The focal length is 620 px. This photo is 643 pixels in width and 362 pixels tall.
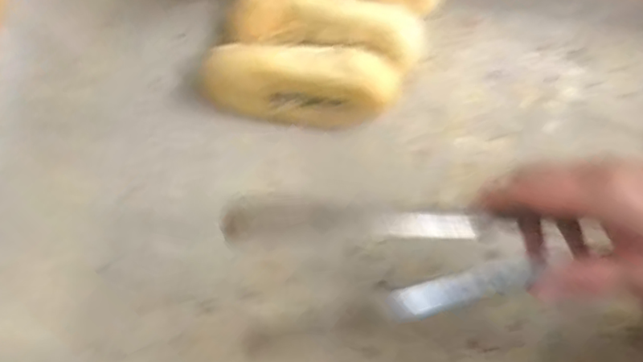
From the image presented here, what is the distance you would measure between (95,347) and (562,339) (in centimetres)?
35.1

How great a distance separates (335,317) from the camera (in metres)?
0.47

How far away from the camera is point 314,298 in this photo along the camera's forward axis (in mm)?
476

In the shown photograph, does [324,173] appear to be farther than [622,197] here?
Yes

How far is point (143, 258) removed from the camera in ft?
1.59

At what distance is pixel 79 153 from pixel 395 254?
26.5cm

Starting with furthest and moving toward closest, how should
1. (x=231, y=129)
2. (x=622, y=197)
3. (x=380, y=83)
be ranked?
(x=231, y=129), (x=380, y=83), (x=622, y=197)

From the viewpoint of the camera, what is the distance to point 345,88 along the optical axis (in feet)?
1.47

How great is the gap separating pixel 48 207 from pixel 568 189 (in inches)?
15.30

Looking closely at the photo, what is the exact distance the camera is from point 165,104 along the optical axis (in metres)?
0.50

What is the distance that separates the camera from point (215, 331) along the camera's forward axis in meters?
0.47

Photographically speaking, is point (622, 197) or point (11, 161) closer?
point (622, 197)

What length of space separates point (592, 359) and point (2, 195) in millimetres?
475

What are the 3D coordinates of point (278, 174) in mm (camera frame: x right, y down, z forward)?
(-34, -5, 490)

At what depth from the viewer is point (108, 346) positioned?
0.47 meters

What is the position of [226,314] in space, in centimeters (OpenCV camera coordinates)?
(-7.3, 10.3, 47.4)

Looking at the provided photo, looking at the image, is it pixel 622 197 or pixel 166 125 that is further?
pixel 166 125

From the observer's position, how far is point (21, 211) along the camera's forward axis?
1.623ft

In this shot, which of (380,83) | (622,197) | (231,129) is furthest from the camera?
(231,129)

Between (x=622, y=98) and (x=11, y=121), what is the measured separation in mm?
491

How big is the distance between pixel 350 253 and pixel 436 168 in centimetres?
9.5

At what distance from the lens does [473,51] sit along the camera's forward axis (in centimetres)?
50.2

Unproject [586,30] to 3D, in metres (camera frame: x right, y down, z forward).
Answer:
(0.211, -0.120, 0.491)
